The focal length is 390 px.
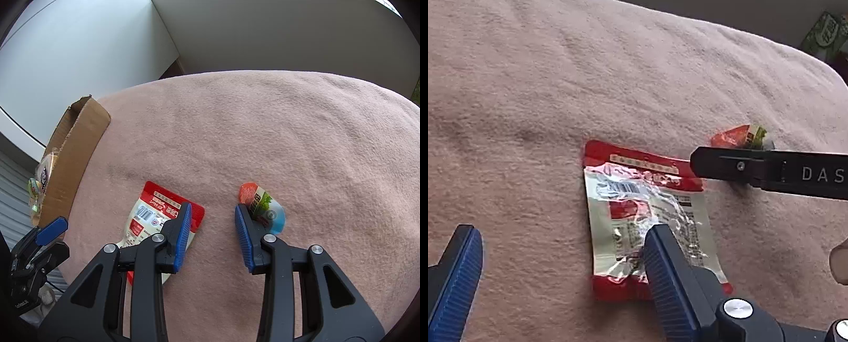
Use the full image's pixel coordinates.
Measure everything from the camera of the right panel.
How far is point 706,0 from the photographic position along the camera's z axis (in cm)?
81.9

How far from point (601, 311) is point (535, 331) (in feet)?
0.107

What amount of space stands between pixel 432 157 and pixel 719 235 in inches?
6.66

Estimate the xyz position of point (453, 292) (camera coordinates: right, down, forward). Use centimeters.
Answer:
(-4.4, 3.2, 8.7)

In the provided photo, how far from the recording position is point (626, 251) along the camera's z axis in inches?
7.47

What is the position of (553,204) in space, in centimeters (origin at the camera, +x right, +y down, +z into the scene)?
(-4.2, 1.7, 19.5)

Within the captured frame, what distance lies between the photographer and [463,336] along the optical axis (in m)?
0.137

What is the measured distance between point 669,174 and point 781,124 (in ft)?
0.530

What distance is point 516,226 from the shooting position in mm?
178

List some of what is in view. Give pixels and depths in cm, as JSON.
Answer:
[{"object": "pink blanket", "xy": [476, 104], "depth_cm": 20.3}, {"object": "red-and-white snack pouch", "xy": [639, 212], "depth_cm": 20.3}]

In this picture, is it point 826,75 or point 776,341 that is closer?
point 776,341

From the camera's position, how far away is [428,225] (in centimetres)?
15.6

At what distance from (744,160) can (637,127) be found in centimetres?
7.8

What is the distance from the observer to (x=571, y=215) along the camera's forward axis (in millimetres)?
197

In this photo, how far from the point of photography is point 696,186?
24.6cm

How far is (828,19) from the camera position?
90.8cm

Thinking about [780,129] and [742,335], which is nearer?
[742,335]

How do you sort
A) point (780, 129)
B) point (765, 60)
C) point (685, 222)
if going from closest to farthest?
point (685, 222) < point (780, 129) < point (765, 60)
